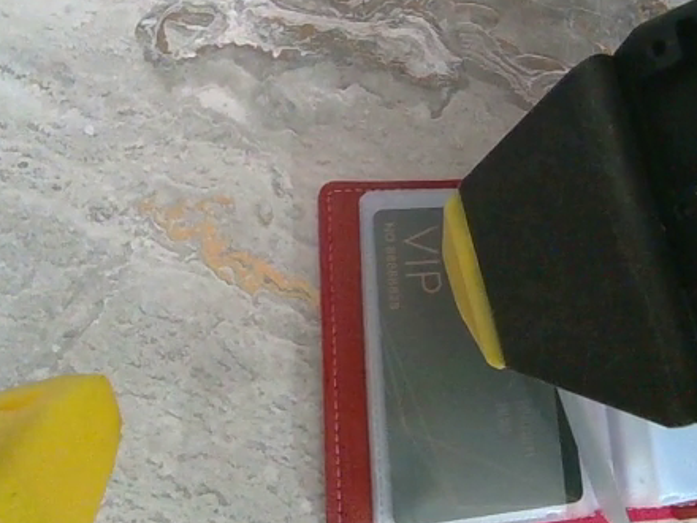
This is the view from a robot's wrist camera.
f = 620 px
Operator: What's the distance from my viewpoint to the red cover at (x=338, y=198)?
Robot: 19.4 centimetres
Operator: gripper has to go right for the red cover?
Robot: No
